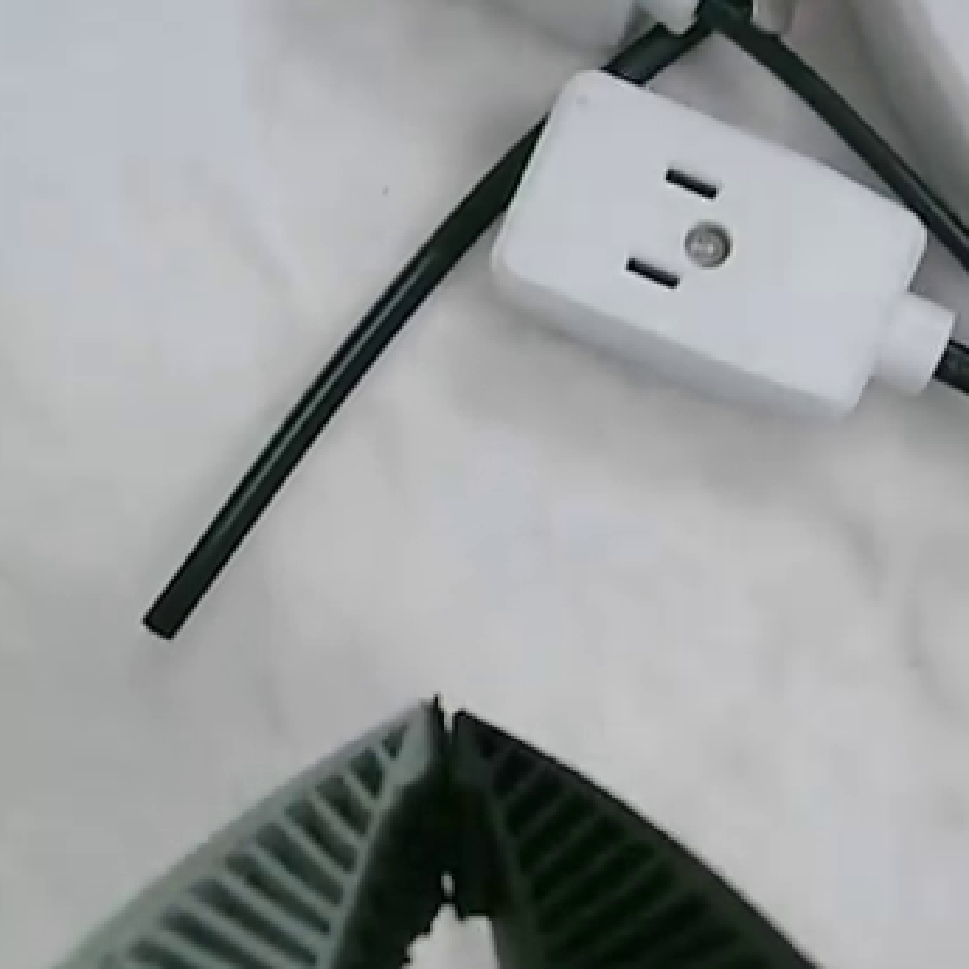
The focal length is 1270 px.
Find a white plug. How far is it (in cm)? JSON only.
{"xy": [681, 242], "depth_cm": 14.8}
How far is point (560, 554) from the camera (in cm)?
16.3
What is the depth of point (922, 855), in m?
0.161
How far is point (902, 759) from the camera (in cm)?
16.1
